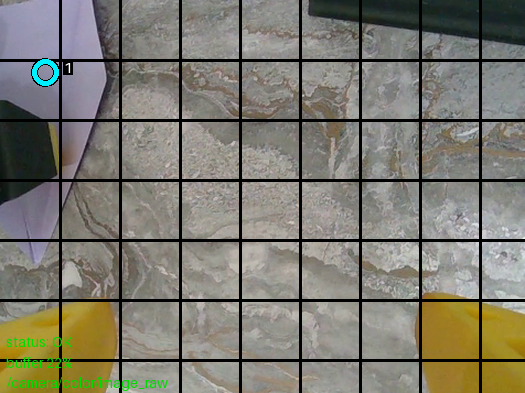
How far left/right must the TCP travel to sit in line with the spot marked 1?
17.2 cm to the left.
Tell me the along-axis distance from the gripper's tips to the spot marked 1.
26.8 cm.
